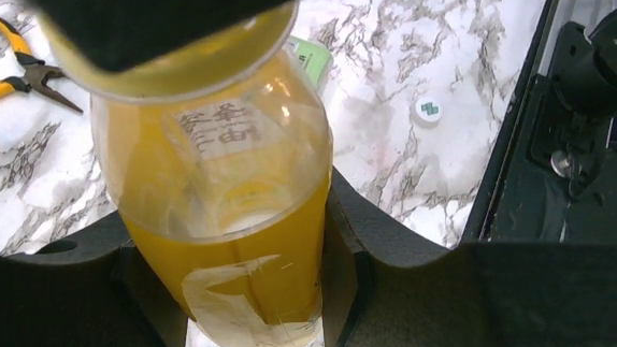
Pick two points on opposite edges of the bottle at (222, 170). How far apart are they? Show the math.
Real size ~ 4.4 cm
Opposite edges: (114, 200), (331, 141)
Size in pixels = sqrt((331 - 114)**2 + (200 - 141)**2) = 225 px
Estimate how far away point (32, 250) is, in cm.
34.8
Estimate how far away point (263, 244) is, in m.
0.08
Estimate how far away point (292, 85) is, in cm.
7.7
